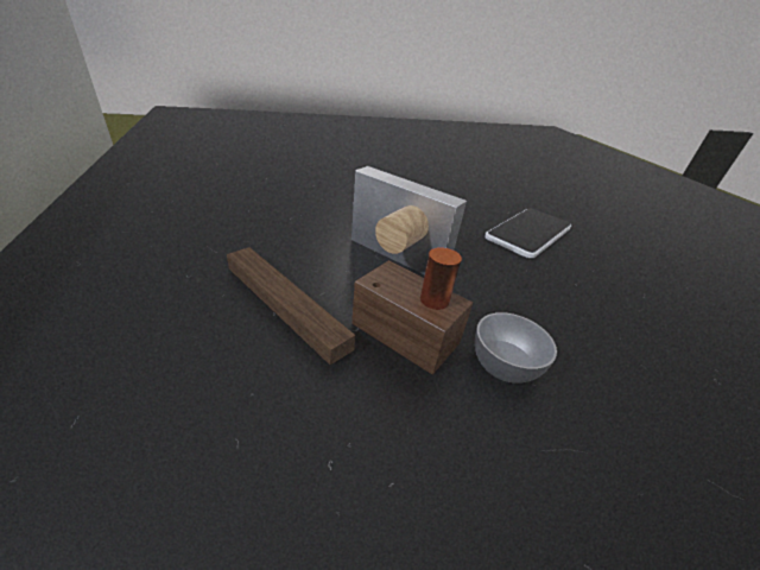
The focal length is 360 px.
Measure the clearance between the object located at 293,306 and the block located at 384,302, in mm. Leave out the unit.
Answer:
21
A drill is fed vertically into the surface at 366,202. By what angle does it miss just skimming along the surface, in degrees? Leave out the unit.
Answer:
0
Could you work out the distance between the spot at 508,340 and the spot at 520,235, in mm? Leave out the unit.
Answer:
224
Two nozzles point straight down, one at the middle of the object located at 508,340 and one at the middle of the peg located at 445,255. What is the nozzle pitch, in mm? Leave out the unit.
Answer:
73
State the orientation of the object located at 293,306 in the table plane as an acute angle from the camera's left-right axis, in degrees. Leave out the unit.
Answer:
45
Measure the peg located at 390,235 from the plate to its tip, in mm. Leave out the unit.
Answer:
42
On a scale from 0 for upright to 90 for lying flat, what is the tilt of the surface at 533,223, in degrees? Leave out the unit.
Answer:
90
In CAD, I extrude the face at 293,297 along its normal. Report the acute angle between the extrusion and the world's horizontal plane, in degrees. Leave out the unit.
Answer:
90
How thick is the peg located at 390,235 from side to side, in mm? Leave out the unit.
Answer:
39
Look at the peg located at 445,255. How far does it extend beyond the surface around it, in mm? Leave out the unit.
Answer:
43
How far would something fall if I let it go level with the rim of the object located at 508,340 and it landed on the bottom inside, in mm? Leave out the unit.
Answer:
26
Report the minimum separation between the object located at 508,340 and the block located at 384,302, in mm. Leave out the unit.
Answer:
10
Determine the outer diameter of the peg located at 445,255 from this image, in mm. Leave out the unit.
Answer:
24
